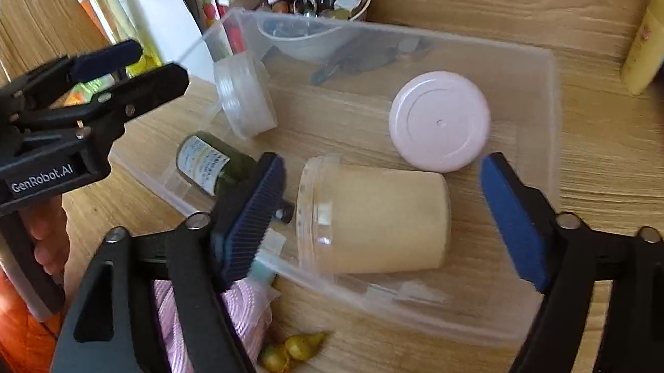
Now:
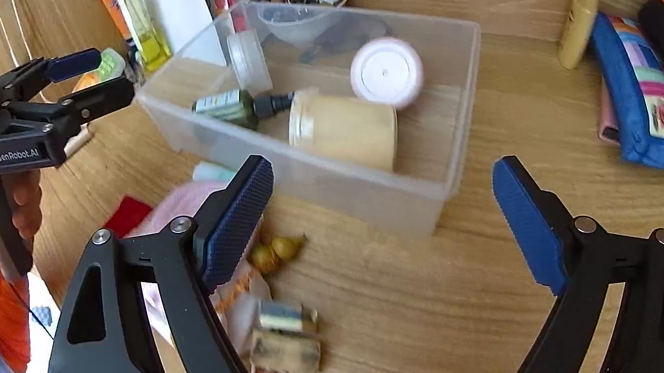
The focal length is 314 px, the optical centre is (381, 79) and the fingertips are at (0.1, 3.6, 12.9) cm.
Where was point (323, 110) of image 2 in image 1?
[344, 196]
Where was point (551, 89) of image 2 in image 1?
[616, 124]
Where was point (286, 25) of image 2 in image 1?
[293, 41]
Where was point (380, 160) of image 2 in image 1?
[423, 263]
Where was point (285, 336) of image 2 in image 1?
out of view
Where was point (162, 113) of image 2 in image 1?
[141, 168]
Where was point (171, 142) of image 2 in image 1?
[158, 192]
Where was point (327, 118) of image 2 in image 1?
[354, 210]
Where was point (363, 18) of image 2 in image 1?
[395, 34]
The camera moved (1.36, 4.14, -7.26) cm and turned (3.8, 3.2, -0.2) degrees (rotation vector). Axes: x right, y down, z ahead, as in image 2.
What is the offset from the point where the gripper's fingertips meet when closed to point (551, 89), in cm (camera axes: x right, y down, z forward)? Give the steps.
Match in image 1: (616, 124)
Lens distortion: too large to triangulate
Depth by eye ≈ 28.9 cm
Right of the camera ≈ 17.5 cm
Down from the camera ≈ 1.0 cm
Offset = (right, down, depth) - fingertips = (17.5, 1.0, 28.9) - (0.1, 3.6, 12.9) = (17.4, -2.6, 16.0) cm
Between the fingers? no
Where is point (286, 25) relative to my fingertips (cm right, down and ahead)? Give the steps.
Match in image 1: (293, 41)
Lens distortion: small
Corrected for the turn = (293, 41) rotated by (-3.8, -3.2, 0.2) degrees = (274, 61)
Shift in y = 61 - 25 = 36 px
Pixels from centre = 61 - 79 = -18 px
Depth = (focal length * move down - pixels from centre * move ahead) / shift = (314 * 4.14 - (-18) * (-7.26)) / 36 = (1299.96 - 130.68) / 36 = 1169.28 / 36 = 32.5 cm
Right of the camera ≈ -10.3 cm
Down from the camera ≈ -5.8 cm
Offset = (right, down, depth) - fingertips = (-10.3, -5.8, 32.5) - (0.1, 3.6, 12.9) = (-10.4, -9.4, 19.6) cm
Between the fingers? no
